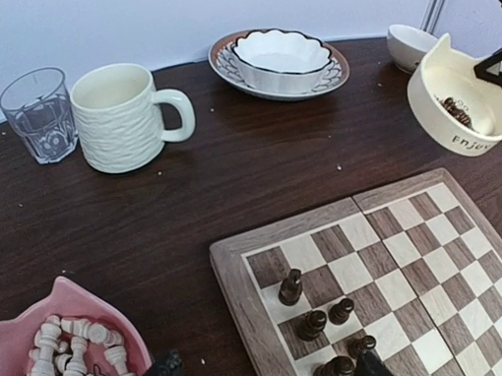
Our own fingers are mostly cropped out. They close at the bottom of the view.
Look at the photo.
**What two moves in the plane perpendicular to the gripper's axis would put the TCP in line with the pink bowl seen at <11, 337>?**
The sideways and vertical offset from the gripper's axis to the pink bowl seen at <11, 337> is 19.1cm to the left and 8.3cm down.

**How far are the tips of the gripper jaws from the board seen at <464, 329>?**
22.8cm, roughly.

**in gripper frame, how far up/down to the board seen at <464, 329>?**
In the gripper's frame, the vertical correction needed to align with the board seen at <464, 329> is 11.3cm down.

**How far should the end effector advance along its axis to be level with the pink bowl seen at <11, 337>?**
Approximately 5.7cm.

